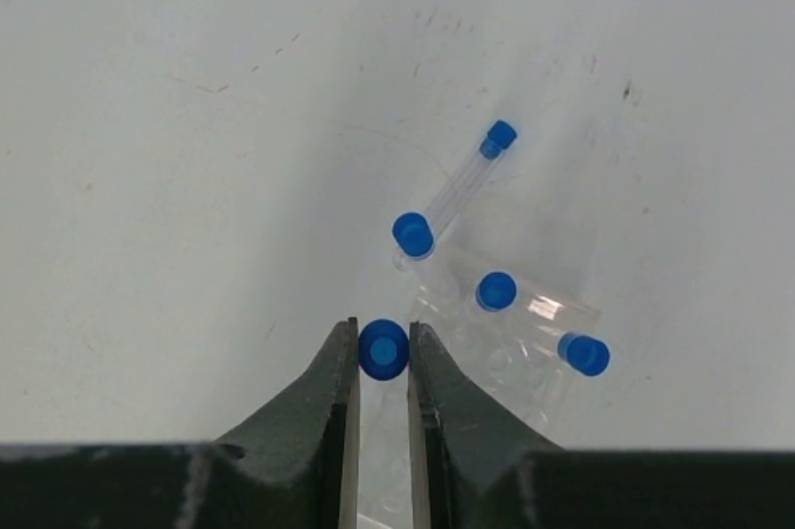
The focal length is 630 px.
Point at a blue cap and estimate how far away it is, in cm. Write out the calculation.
Position in the image: (384, 349)
Endpoints: (383, 319), (383, 380)
Apparent size = 380 - 319 = 61 px
Actual size ≈ 1.4 cm
Depth = focal length · actual size / apparent size = 630 · 1.4 / 61 = 14.5 cm
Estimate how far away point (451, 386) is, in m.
0.10
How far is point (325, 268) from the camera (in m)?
0.30
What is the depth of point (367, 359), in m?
0.14
